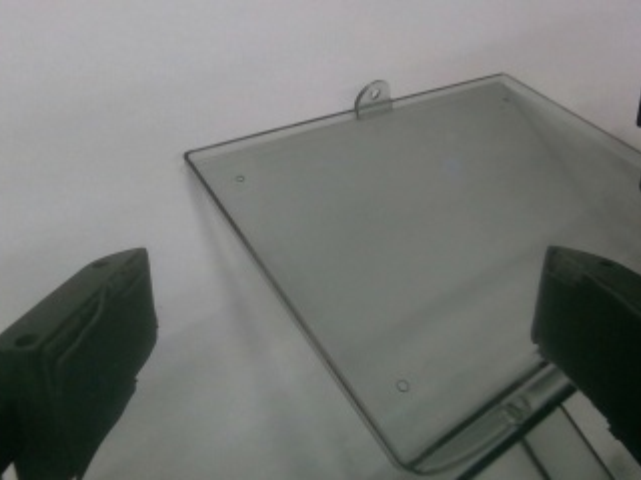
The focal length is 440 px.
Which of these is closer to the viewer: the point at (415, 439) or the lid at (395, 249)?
the point at (415, 439)
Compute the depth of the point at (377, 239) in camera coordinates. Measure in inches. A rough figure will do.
7 inches
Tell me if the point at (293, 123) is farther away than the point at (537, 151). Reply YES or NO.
NO
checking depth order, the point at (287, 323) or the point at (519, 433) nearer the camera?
the point at (519, 433)
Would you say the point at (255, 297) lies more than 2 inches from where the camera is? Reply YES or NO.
YES
